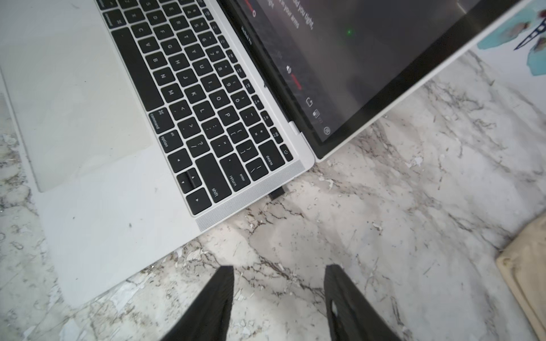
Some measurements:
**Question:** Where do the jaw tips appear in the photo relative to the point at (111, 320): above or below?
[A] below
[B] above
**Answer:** [B]

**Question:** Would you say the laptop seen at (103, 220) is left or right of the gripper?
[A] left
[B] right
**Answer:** [A]

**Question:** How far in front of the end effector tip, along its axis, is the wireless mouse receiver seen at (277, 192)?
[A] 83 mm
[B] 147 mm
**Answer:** [A]

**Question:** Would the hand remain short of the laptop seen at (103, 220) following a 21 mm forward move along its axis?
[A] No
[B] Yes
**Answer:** [B]

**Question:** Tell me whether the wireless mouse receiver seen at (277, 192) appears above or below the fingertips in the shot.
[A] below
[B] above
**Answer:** [B]

